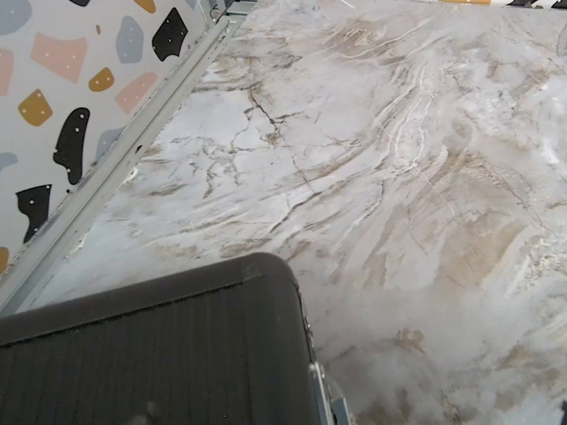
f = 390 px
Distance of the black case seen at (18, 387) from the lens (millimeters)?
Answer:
Somewhere near 130 millimeters.
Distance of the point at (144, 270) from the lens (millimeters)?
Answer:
About 231 millimeters from the camera.
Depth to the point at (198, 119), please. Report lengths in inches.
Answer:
Close to 12.2 inches.
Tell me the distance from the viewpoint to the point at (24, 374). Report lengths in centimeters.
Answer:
The camera is 13.3 centimeters from the point at (24, 374).
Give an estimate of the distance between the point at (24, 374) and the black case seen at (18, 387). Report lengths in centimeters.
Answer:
Somewhere around 0.4 centimeters.
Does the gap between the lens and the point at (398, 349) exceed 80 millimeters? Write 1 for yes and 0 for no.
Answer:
1
